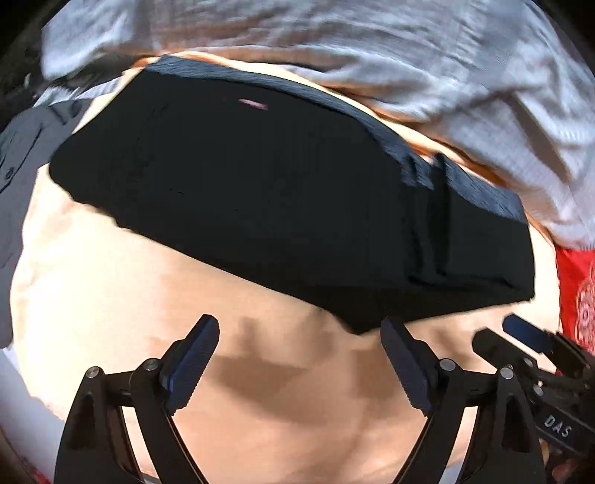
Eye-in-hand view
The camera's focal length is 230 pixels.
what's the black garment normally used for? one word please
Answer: wearing
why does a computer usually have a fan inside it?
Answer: the fan moves air over the hot parts so they don't overheat.
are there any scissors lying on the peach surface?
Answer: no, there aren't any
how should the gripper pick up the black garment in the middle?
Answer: pinch one edge and lift gently
If you stretched a string from the peach cloth at (111, 282) straight to the spot at (395, 107), how long would it be? Round it.
Answer: approx 33 centimetres
Which one is more distant from the lens: the peach cloth at (111, 282) or the spot at (325, 395)?
Answer: the spot at (325, 395)
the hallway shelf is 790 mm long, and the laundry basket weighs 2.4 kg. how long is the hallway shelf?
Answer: the hallway shelf is 790 mm long.
From where this photo was taken, how far away is the black pants at (282, 193)? Round it.
Answer: The camera is 17 centimetres from the black pants at (282, 193).
Now determine: the spot at (395, 107) or the spot at (214, 185), which is farther from the camera?
Answer: The spot at (395, 107) is more distant.
